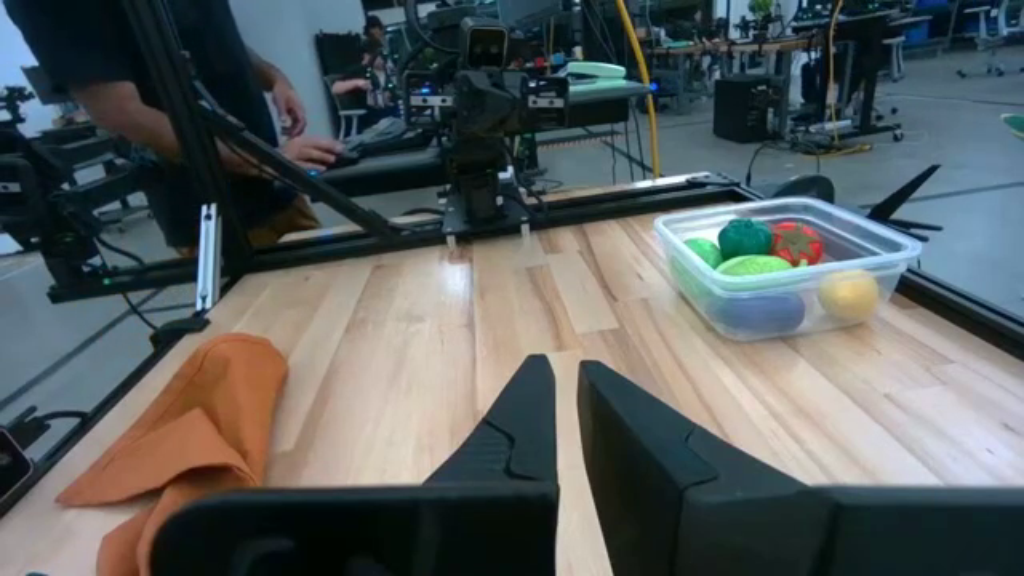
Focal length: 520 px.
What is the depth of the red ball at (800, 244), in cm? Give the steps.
Actual size ≈ 4.7 cm
Edges: (773, 244), (823, 244)
Size in pixels = 823 - 773 = 50 px
Distance = focal length · actual size / size in pixels = 520 · 4.7 / 50 = 48.9 cm
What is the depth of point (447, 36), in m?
0.609
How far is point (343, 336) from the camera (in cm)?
54.1
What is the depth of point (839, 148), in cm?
381.7
